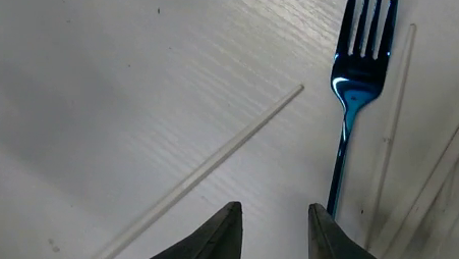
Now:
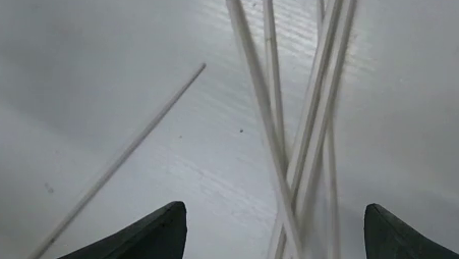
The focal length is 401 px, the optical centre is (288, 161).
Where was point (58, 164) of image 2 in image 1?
[71, 221]
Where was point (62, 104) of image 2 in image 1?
[87, 152]
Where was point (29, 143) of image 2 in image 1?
[34, 187]
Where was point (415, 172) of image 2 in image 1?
out of view
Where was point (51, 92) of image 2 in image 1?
[74, 133]
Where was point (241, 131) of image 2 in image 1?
hidden
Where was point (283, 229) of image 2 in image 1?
out of view
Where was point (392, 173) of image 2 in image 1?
out of view
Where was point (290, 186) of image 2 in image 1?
out of view
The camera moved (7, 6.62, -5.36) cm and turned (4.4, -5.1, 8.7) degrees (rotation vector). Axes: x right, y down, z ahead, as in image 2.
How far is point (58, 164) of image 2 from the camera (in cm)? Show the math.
In image 1: (71, 221)
Lens distortion: small
Corrected for the turn = (71, 221) rotated by (-4.4, 5.1, -8.7) degrees = (125, 279)
Disparity in y = 279 - 164 = 115 px
Pixels from centre = 279 - 161 = 118 px
Depth = (focal length * move down - pixels from centre * move ahead) / disparity = (401 * 6.62 - 118 * (-5.36)) / 115 = (2654.62 - (-632.48)) / 115 = 3287.1 / 115 = 28.6 cm
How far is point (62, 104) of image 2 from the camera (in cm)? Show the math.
In image 1: (87, 152)
Lens distortion: small
Corrected for the turn = (87, 152) rotated by (-4.4, 5.1, -8.7) degrees = (132, 209)
Disparity in y = 209 - 104 = 105 px
Pixels from centre = 209 - 161 = 48 px
Depth = (focal length * move down - pixels from centre * move ahead) / disparity = (401 * 6.62 - 48 * (-5.36)) / 105 = (2654.62 - (-257.28)) / 105 = 2911.9 / 105 = 27.7 cm
